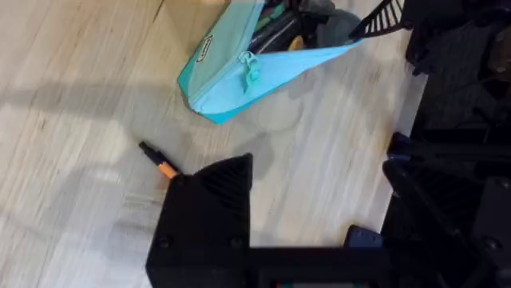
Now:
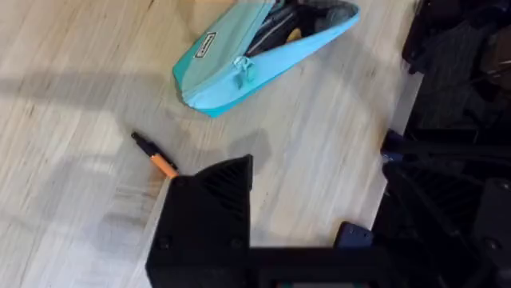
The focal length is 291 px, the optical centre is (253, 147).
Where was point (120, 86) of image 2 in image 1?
[128, 97]
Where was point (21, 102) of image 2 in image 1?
[34, 115]
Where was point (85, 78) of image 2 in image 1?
[94, 90]
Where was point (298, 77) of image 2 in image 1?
[301, 82]
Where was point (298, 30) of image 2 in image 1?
[300, 38]
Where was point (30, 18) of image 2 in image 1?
[41, 35]
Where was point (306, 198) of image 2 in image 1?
[314, 203]
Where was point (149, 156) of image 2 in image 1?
[157, 165]
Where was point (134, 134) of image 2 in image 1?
[142, 144]
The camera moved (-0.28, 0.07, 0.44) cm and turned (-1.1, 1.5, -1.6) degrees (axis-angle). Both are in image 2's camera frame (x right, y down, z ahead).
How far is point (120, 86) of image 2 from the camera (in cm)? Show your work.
Match in image 1: (128, 97)
Lens distortion: small
Without the rotation = (128, 97) rotated by (1.1, -1.5, 1.6) degrees = (120, 87)
Shift in y = 87 - 86 = 1 px, too small to triangulate
Depth ≈ 32.1 cm
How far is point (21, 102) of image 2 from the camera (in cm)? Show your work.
Match in image 1: (34, 115)
Lens distortion: small
Without the rotation = (34, 115) rotated by (1.1, -1.5, 1.6) degrees = (22, 102)
Shift in x = 22 - 21 = 1 px, too small to triangulate
Depth ≈ 28.3 cm
